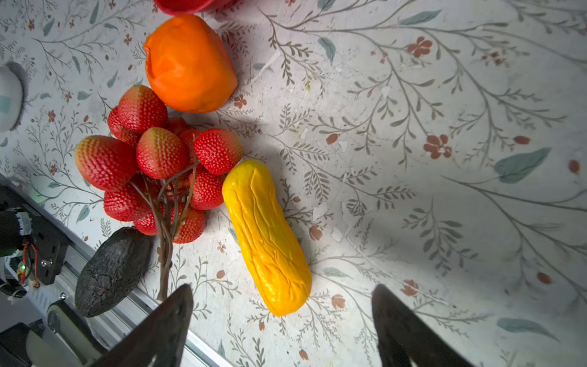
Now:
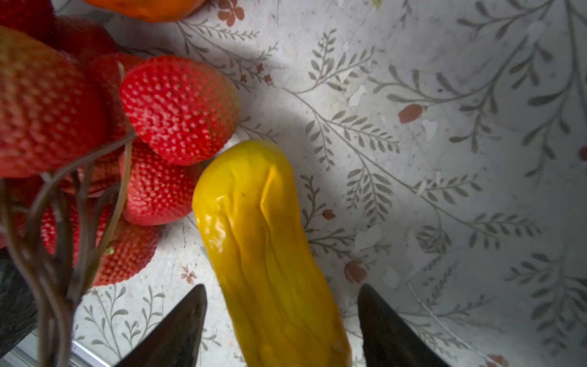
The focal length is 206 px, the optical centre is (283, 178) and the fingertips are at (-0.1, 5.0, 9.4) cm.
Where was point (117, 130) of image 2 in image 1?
[190, 162]
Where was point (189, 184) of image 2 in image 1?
[220, 186]
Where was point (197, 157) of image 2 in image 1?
[223, 169]
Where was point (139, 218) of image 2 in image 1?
[197, 204]
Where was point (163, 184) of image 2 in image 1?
[209, 185]
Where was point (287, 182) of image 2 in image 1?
[264, 176]
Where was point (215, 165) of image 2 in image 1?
[230, 171]
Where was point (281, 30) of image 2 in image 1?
[264, 107]
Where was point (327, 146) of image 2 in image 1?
[292, 161]
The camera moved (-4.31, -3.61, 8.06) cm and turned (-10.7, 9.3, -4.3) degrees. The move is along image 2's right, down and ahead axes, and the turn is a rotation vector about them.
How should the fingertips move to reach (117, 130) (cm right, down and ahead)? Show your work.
In image 1: (190, 162)
Lens distortion: small
Without the rotation = (190, 162) rotated by (10.7, -9.3, 4.3) degrees = (145, 109)
Disparity in x = 145 - 117 = 28 px
Pixels from centre = 145 - 283 = -138 px
Depth = (focal length · move right - pixels from centre · move ahead) / disparity = (206 · (-4.31) - (-138) · 8.06) / 28 = (-887.86 - (-1112.28)) / 28 = 224.42 / 28 = 8.0 cm
Right of the camera = (x - centre x) · depth / focal length = (117 - 283) · 8.0 / 206 = -6.4 cm
Down from the camera = (y - centre y) · depth / focal length = (130 - 178) · 8.0 / 206 = -1.9 cm
From the fingertips = (right, down, depth) - fingertips = (-6.4, -1.9, 8.0) - (-0.1, 5.0, 9.4) = (-6.3, -6.9, -1.4) cm
Would closing now pinch that exact spot? no
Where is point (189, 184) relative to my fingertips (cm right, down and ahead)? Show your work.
In image 1: (220, 186)
Lens distortion: small
Without the rotation = (220, 186) rotated by (10.7, -9.3, 4.3) degrees = (181, 140)
Disparity in y = 140 - 184 = -44 px
Pixels from centre = 140 - 178 = -38 px
Depth = (focal length · move down - pixels from centre · move ahead) / disparity = (206 · (-3.61) - (-38) · 8.06) / (-44) = (-743.66 - (-306.28)) / (-44) = -437.38 / (-44) = 9.9 cm
Right of the camera = (x - centre x) · depth / focal length = (189 - 283) · 9.9 / 206 = -4.5 cm
Down from the camera = (y - centre y) · depth / focal length = (184 - 178) · 9.9 / 206 = 0.3 cm
From the fingertips = (right, down, depth) - fingertips = (-4.5, 0.3, 9.9) - (-0.1, 5.0, 9.4) = (-4.4, -4.7, 0.5) cm
Would closing now pinch that exact spot? no
